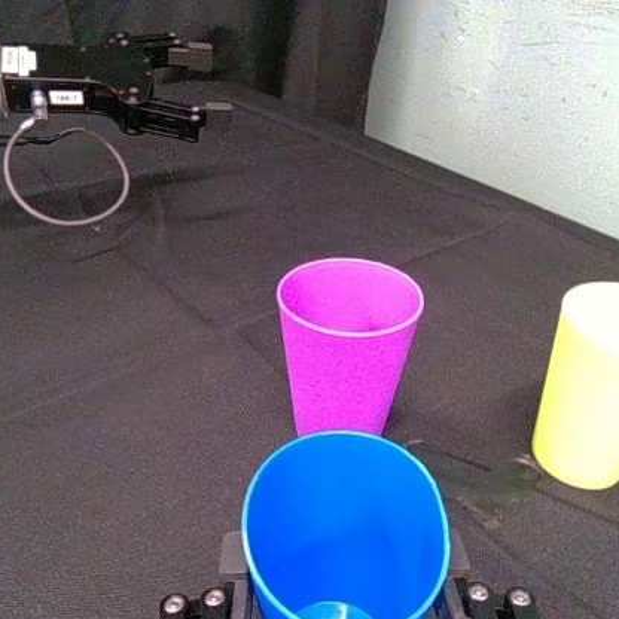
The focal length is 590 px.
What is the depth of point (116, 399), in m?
0.319
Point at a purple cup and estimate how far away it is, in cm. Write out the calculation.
Pixel: (350, 357)
Edge pixels: (282, 347), (410, 344)
Span in the image = sqrt((410 - 282)^2 + (347 - 344)^2) = 128 px
Physical span ≈ 5.5 cm
Depth = focal length * physical span / span in the image = 590 * 5.5 / 128 = 25.4 cm
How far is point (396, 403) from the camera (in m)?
0.323
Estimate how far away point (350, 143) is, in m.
0.664
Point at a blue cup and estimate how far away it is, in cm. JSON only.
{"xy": [344, 551], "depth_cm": 19.3}
